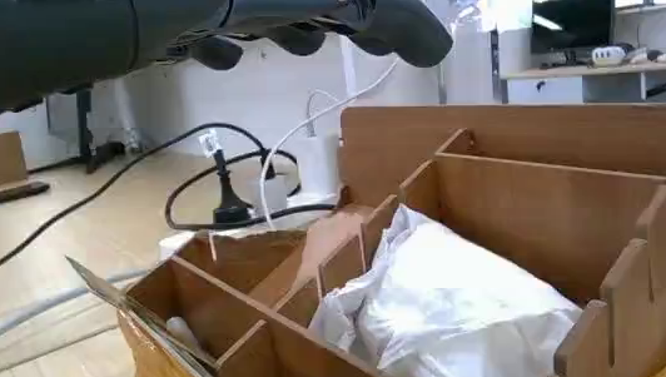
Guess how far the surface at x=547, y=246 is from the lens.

Approximately 201 mm.

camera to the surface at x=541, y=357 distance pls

About 145 mm from the camera.

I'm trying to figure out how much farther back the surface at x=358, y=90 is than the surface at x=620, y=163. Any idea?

324 mm more distance.

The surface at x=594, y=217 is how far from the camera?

I'd say 186 mm.

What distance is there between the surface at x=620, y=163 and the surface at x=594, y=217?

Roughly 28 mm.

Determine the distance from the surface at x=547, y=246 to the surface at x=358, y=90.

roughly 346 mm

